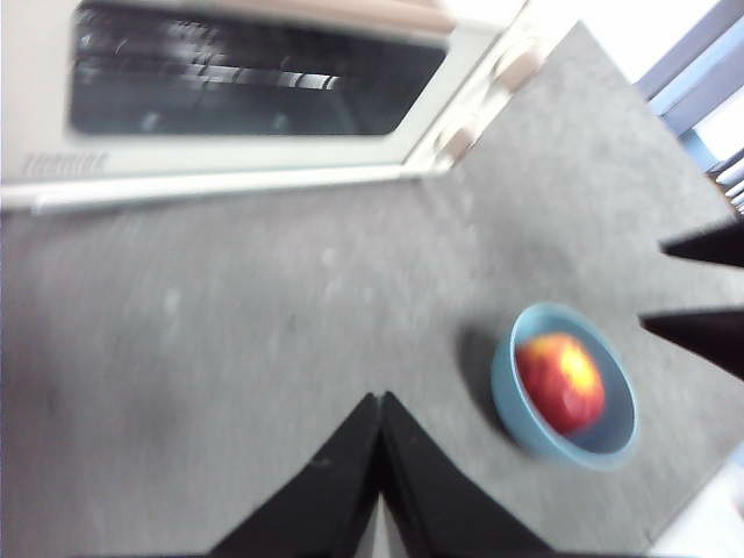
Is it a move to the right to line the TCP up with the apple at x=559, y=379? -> Yes.
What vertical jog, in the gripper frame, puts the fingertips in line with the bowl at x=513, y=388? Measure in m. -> 0.135 m down.
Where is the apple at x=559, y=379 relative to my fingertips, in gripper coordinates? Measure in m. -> 0.128 m to the right, then 0.130 m down, then 0.228 m forward.
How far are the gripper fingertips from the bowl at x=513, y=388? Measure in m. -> 0.276 m.
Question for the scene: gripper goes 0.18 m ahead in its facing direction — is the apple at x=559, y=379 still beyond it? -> Yes.
